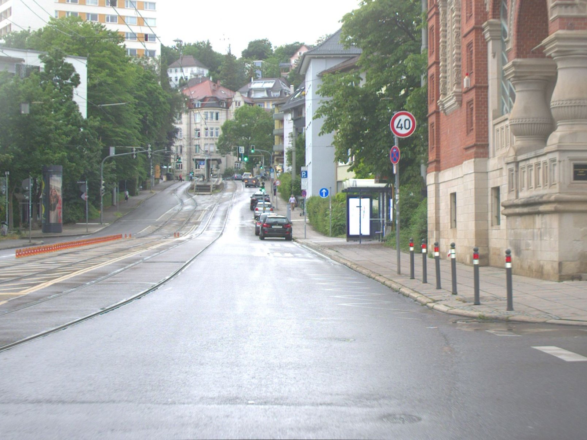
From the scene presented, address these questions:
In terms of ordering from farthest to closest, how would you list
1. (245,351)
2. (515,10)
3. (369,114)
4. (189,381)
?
(369,114)
(515,10)
(245,351)
(189,381)

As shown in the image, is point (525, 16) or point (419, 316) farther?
point (525, 16)

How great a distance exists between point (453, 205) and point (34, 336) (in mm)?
24249

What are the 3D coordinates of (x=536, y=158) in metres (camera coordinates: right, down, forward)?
(4.97, -1.26, 25.85)

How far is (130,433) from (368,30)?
43.3m

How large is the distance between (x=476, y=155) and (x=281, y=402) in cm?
2386

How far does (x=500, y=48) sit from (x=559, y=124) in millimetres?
4848

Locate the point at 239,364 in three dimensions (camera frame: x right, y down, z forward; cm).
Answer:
(-48, 127, 1110)

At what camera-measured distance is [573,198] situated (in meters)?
22.7

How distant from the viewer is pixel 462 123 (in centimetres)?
3545

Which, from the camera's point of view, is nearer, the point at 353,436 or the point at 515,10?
the point at 353,436

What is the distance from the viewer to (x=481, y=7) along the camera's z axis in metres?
32.2

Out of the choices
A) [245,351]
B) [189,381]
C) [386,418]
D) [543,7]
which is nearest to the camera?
[386,418]

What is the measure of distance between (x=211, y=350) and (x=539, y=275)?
45.9 ft

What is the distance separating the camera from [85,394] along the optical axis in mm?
9673

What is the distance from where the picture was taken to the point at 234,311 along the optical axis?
17.4 meters

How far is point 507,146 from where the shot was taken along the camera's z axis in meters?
30.6

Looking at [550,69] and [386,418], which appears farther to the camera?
[550,69]

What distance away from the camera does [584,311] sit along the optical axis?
1705 centimetres

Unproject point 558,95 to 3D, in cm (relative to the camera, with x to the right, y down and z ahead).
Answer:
(566, -264, 2697)

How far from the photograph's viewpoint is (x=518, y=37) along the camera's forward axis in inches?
1065

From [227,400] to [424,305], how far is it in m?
11.2

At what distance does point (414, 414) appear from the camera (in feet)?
28.4
